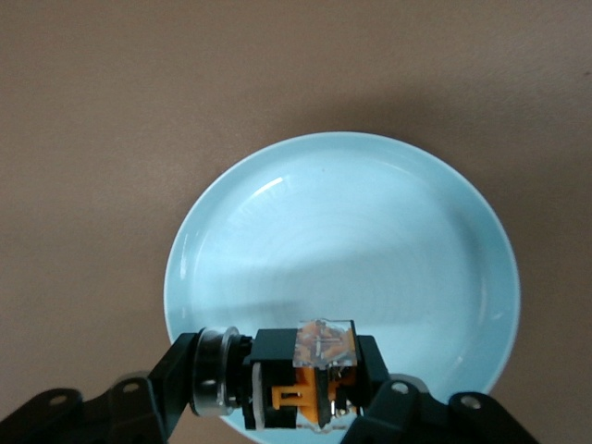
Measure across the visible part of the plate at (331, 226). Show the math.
True size ≈ 17.3 cm
Edge pixels: (186, 218), (519, 292)
Size in the image = √((519 - 186)² + (292 - 218)²) = 341 px
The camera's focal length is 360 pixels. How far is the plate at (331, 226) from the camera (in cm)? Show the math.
Distance from the camera = focal length × true size / size in the image = 360 × 17.3 / 341 = 18.3 cm
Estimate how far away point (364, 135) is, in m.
0.17
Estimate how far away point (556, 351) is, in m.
0.21
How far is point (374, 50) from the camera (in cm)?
18.0
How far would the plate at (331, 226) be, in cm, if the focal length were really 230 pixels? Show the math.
Distance from the camera = focal length × true size / size in the image = 230 × 17.3 / 341 = 11.7 cm
